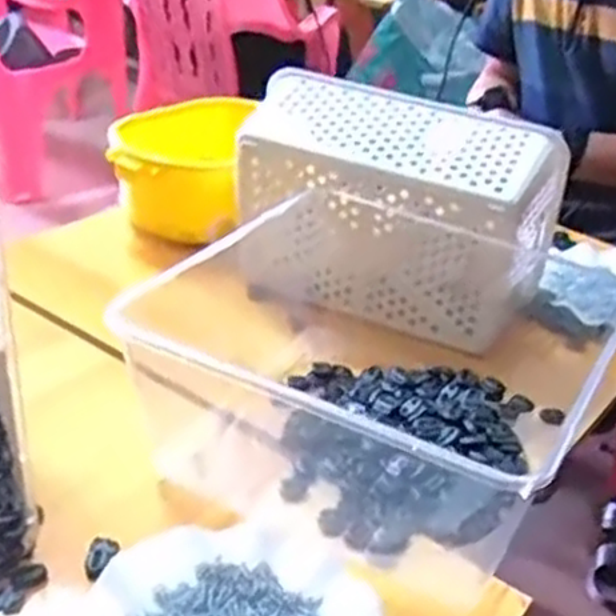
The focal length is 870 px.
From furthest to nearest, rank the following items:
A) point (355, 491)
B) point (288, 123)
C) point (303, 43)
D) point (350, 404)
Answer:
point (303, 43), point (288, 123), point (350, 404), point (355, 491)

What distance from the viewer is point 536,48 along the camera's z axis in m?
1.38

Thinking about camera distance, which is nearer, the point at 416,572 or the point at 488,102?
the point at 416,572

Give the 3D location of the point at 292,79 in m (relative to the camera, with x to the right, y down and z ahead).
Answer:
(-0.014, -0.224, 0.880)

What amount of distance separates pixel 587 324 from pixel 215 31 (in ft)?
4.33

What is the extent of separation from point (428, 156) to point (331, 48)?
1.42m

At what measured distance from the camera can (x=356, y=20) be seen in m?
2.60

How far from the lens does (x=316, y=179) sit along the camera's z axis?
0.80 metres

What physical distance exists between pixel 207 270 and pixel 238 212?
2.71 inches

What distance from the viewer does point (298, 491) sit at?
0.65 m

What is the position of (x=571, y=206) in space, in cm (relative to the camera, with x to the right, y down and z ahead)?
(40.0, -15.4, 132.3)

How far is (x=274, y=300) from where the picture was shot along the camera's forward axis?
34.94 inches

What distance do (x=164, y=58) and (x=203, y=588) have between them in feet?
5.62

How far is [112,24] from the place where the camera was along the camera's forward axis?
222.0 centimetres

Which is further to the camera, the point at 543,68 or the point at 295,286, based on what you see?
the point at 543,68

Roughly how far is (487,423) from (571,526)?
0.85m

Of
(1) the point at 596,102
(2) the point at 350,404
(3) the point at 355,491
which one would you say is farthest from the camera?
(1) the point at 596,102

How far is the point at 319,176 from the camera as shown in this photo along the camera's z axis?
0.80 metres

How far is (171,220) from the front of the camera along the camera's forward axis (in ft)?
3.09

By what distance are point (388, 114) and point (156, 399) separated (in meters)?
0.34

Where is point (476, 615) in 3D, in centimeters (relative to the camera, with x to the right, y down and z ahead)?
(11.1, 20.3, 55.8)

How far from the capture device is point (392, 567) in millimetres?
585

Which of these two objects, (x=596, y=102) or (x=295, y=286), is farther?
(x=596, y=102)
